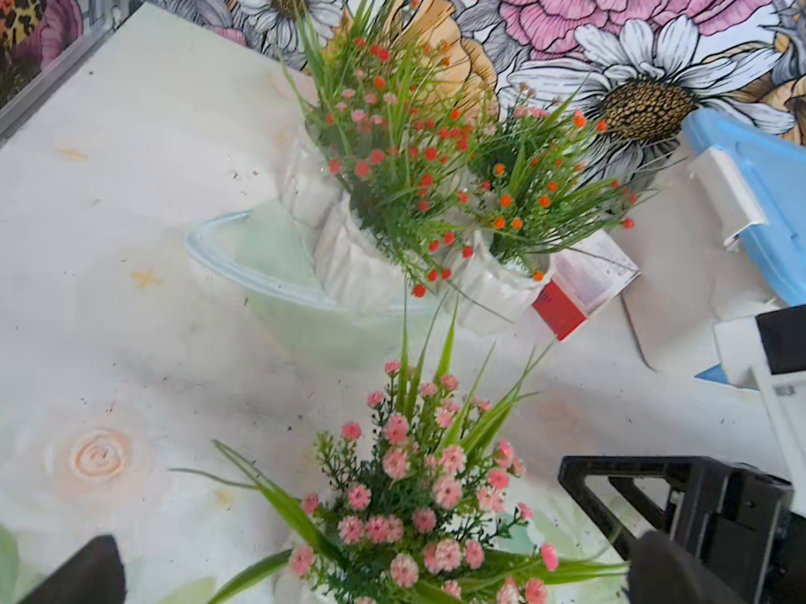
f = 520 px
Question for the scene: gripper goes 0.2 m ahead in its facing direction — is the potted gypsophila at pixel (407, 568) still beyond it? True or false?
False.
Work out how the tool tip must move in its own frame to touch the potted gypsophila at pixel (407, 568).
Right: 0.009 m, down: 0.102 m, forward: 0.071 m.
